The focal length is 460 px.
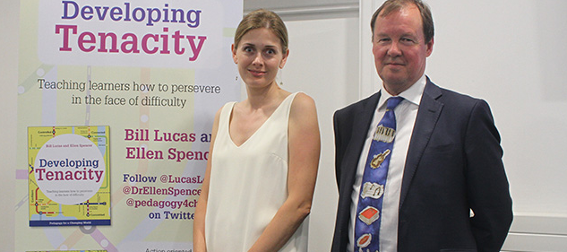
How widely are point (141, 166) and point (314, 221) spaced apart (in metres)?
1.10

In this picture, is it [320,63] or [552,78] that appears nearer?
[552,78]

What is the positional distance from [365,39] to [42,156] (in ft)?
5.19

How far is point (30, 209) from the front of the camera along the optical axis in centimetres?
188

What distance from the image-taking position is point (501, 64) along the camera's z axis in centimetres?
217

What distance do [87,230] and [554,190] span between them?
2.05 meters

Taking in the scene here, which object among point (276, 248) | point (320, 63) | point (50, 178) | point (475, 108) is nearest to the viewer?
point (475, 108)

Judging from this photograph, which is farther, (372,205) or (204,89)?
(204,89)

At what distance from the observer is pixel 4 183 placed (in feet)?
8.57

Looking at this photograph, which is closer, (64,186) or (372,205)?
(372,205)

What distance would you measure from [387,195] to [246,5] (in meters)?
1.67

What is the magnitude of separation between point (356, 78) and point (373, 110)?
995mm

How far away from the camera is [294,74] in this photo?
2626 mm

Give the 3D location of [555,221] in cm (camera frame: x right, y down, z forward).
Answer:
(115, 41, 198)

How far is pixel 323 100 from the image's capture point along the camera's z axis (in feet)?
8.45

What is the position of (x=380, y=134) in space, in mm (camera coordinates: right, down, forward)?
(300, 28, 1439)

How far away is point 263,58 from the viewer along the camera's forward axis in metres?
1.65

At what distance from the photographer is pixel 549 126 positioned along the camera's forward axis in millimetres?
2116

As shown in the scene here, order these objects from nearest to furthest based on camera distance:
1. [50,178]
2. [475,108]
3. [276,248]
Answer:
[475,108], [276,248], [50,178]

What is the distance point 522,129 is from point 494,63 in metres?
0.33

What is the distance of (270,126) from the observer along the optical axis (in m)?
1.65

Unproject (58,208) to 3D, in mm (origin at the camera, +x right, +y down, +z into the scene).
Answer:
(-934, 342, 1889)

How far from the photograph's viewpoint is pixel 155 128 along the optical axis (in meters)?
1.93
